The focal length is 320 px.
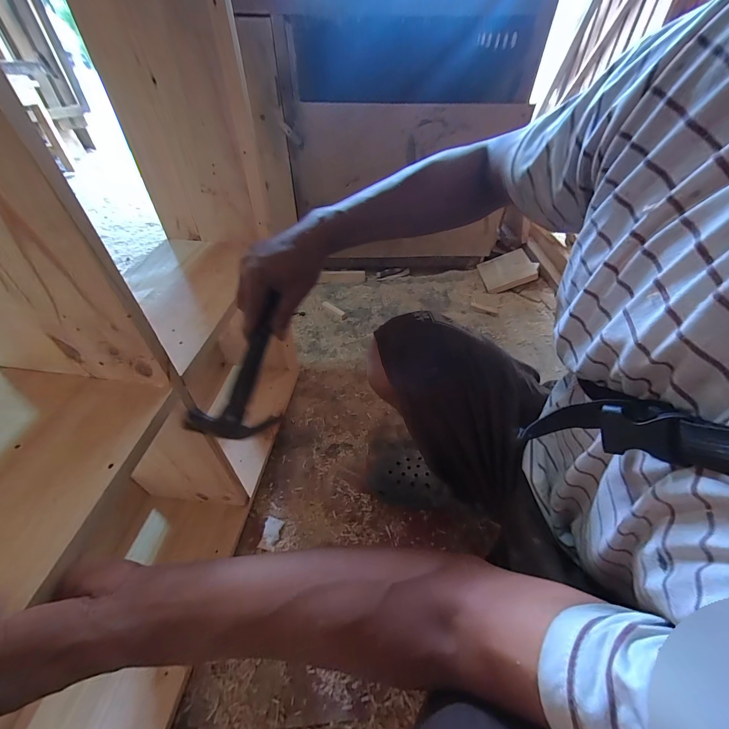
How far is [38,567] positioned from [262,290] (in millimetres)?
305

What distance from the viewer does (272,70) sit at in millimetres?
832

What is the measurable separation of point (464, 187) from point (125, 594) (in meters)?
0.50

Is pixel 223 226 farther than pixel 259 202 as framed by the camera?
No

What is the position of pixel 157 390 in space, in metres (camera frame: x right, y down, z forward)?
(-0.239, 0.030, 0.371)

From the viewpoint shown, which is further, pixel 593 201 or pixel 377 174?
pixel 377 174

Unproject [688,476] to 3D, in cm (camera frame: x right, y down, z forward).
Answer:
(17.7, 6.1, 17.6)

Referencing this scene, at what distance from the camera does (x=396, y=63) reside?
1.01 m

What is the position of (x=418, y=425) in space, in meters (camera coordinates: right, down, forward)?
(0.069, 0.077, 0.405)

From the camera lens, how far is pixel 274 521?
0.64 m

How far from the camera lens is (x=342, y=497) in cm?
67.7

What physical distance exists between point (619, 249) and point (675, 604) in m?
0.21

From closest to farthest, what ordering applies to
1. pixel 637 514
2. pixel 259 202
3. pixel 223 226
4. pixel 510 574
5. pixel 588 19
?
1. pixel 637 514
2. pixel 510 574
3. pixel 223 226
4. pixel 259 202
5. pixel 588 19

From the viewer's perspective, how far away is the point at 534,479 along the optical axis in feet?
1.17

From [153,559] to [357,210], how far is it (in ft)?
2.16

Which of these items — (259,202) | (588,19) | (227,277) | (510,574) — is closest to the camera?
(510,574)

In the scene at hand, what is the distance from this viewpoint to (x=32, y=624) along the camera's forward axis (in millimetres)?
210

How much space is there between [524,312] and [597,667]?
1068 mm

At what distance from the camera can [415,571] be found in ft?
0.87

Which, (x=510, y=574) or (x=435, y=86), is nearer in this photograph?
(x=510, y=574)

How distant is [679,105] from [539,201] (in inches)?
5.27

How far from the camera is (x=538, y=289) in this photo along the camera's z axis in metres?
1.13

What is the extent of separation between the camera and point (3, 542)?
0.26m
